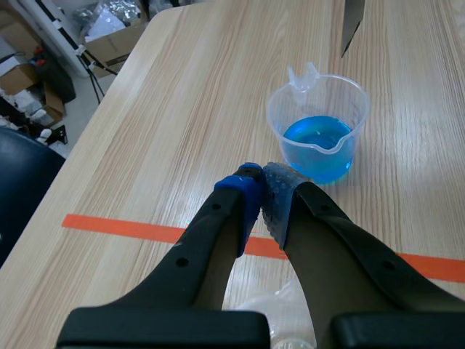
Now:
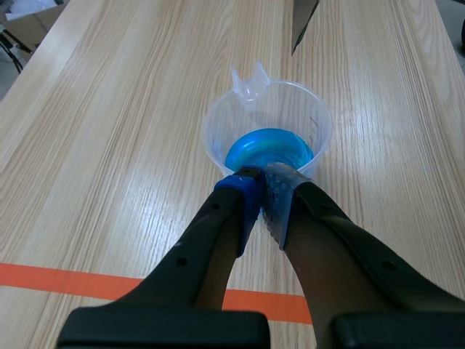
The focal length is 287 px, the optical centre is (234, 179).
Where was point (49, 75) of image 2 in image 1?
[135, 81]
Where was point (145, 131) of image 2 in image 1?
[213, 123]
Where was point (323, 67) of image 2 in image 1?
[366, 67]
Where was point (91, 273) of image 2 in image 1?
[174, 227]
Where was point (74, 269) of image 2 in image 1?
[161, 223]
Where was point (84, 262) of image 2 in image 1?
[168, 218]
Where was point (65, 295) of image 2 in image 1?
[155, 242]
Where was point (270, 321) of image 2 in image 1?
hidden
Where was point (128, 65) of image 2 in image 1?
[198, 71]
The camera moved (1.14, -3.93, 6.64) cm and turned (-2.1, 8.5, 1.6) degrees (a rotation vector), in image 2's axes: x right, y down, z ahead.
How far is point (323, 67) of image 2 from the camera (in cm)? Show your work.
Match in image 1: (366, 67)
Lens distortion: small
With the camera's turn undone = (366, 67) rotated by (2.1, -8.5, -1.6) degrees = (316, 58)
Shift in y = 58 − 67 = -9 px, too small to triangulate
Estimated depth ≈ 35.0 cm
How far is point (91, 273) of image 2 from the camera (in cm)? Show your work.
Match in image 1: (174, 227)
Lens distortion: small
With the camera's turn undone = (174, 227) rotated by (2.1, -8.5, -1.6) degrees = (130, 220)
Shift in y = 220 − 273 = -53 px
Pixels from centre = 220 − 179 = 41 px
Depth = (focal length × move down − pixels from centre × move ahead) / shift = (287 × (-3.93) − 41 × 6.64) / (-53) = (-1127.91 − 272.24) / (-53) = -1400.15 / (-53) = 26.4 cm
